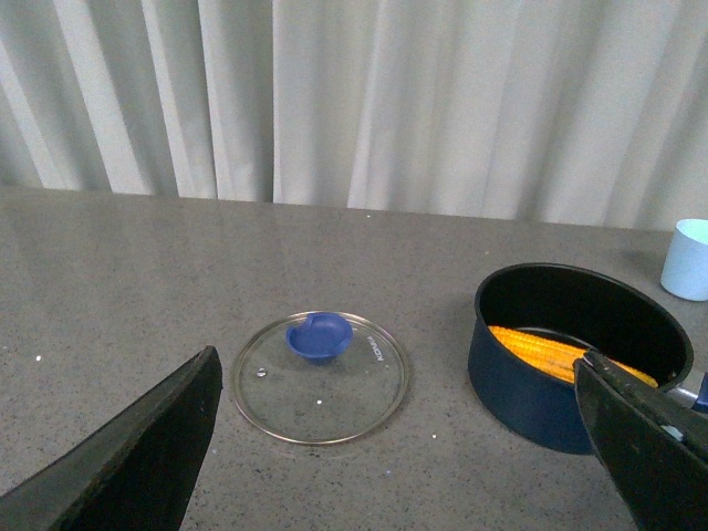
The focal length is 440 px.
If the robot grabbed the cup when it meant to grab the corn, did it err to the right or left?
Right.
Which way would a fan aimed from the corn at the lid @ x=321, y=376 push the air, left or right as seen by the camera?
Left.
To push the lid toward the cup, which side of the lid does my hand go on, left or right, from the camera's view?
Left.
